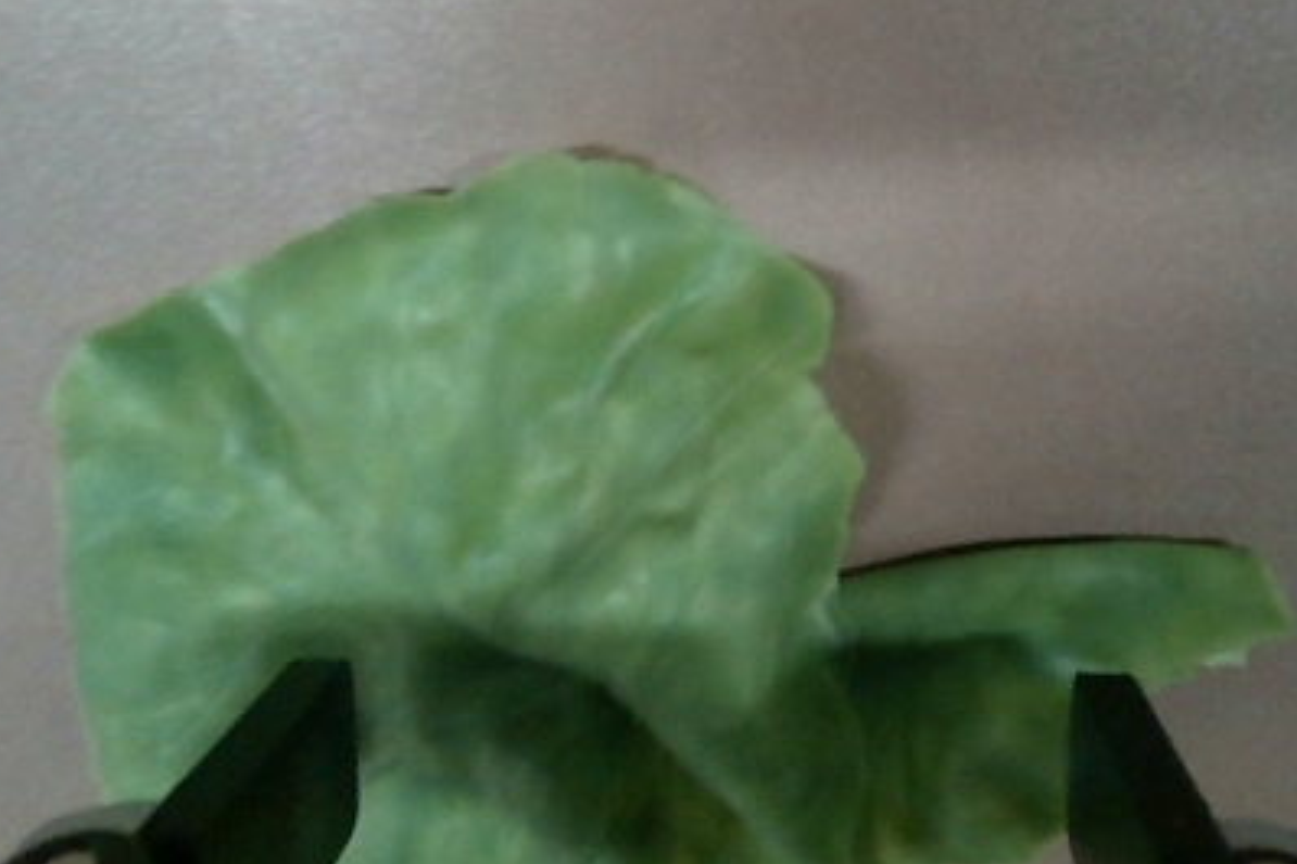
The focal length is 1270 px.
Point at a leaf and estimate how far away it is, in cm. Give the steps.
Pixel: (503, 448)
Opposite edges: (125, 321), (951, 862)
Apparent span = √((951 - 125)² + (862 - 321)²) = 987 px
True span ≈ 11.8 cm
Distance from the camera = focal length × true span / apparent span = 1270 × 11.8 / 987 = 15.2 cm
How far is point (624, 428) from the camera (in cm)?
14.5
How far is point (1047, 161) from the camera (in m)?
0.147
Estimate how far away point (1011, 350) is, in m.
0.152
